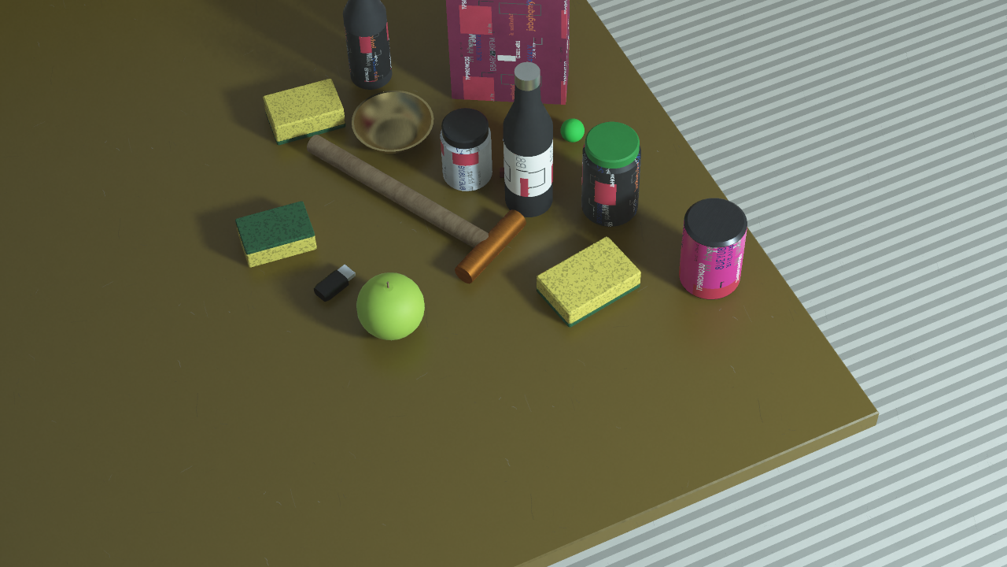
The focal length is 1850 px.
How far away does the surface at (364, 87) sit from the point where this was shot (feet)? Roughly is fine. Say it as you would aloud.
Eight feet

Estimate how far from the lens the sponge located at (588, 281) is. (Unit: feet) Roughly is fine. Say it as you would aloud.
Seven feet

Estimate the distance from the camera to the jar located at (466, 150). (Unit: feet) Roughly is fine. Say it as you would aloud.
Seven feet

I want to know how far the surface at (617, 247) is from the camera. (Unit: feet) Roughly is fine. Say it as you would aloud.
Seven feet

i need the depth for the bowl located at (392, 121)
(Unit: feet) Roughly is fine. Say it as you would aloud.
Eight feet

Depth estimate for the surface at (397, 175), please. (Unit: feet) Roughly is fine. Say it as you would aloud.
Eight feet

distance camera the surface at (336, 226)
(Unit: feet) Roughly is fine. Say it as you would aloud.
Eight feet

